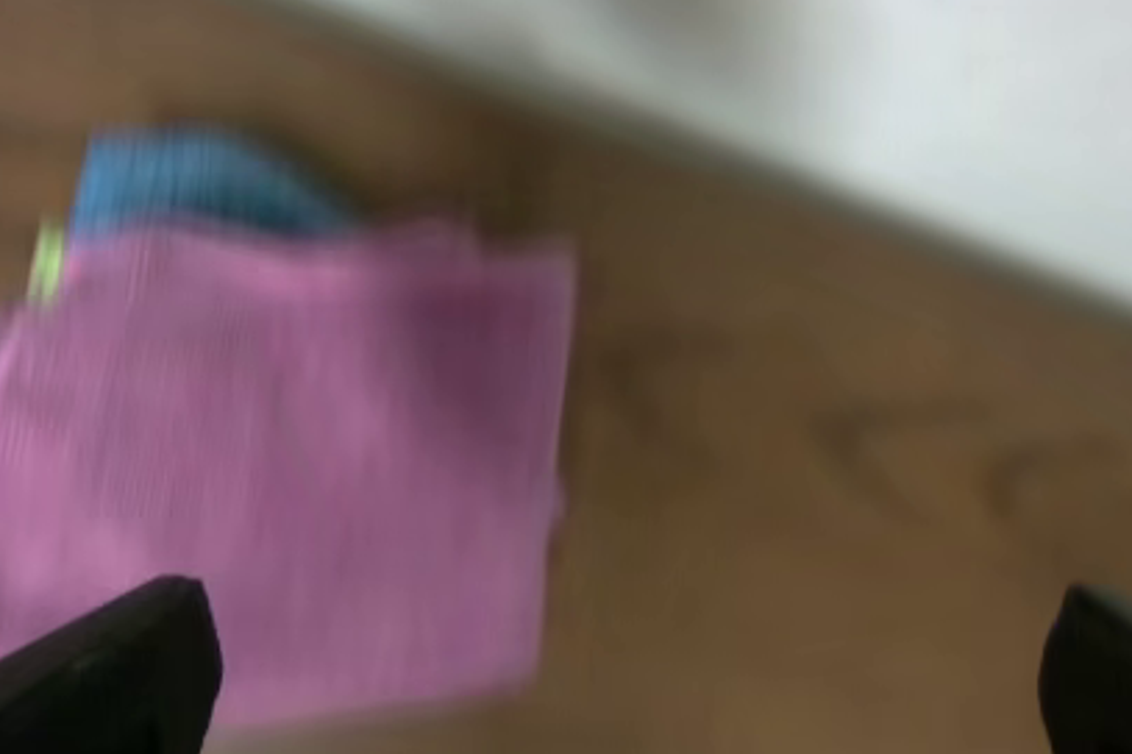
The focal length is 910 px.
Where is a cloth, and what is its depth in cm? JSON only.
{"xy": [260, 421], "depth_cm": 25.5}
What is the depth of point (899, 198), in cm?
45.8
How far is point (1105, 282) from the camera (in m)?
0.481
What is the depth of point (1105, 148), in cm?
40.0
